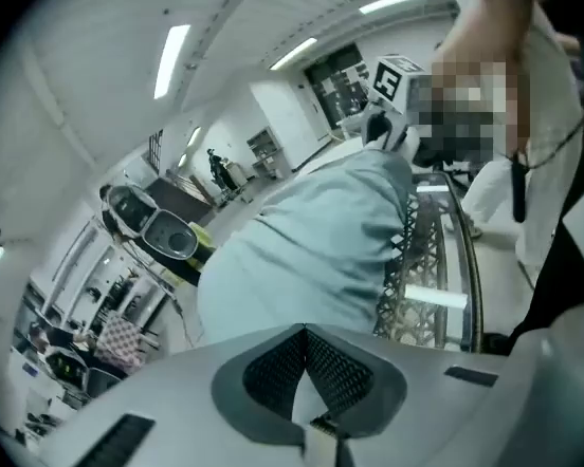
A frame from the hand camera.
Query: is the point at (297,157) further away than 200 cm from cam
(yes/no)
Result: yes
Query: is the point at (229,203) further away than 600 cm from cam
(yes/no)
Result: no
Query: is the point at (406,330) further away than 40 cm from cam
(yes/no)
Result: no
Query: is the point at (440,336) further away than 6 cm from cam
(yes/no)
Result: yes
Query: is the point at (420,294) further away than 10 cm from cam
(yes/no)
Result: yes
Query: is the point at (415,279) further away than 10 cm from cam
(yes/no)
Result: yes
